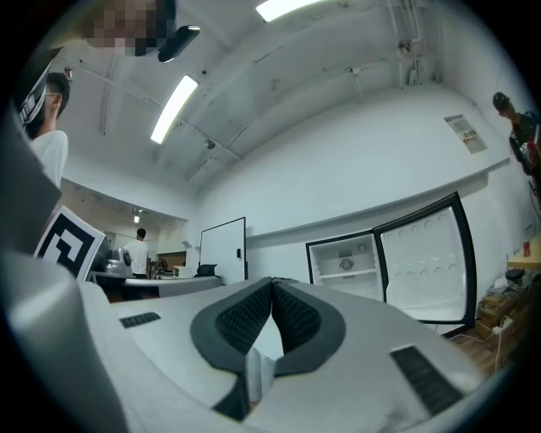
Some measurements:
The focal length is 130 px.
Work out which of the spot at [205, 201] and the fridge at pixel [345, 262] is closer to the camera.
Pretty sure it's the fridge at pixel [345, 262].
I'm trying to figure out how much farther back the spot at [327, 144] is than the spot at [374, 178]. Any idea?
It's 0.37 meters deeper.
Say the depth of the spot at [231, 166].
Approximately 2.53 meters.
